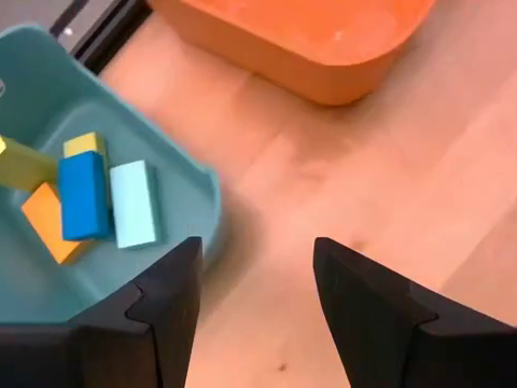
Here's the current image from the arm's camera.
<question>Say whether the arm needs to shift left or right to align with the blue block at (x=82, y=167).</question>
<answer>left</answer>
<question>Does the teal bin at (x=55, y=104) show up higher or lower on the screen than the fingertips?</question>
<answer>higher</answer>
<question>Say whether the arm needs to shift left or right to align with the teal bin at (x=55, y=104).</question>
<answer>left</answer>
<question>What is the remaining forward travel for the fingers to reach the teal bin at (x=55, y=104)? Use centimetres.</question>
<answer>19.3</answer>
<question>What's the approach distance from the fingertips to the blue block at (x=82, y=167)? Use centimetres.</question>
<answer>14.4</answer>
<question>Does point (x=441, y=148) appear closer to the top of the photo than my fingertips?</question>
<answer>yes</answer>
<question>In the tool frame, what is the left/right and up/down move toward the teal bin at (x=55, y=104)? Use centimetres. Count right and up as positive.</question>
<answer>-14.8, 3.0</answer>
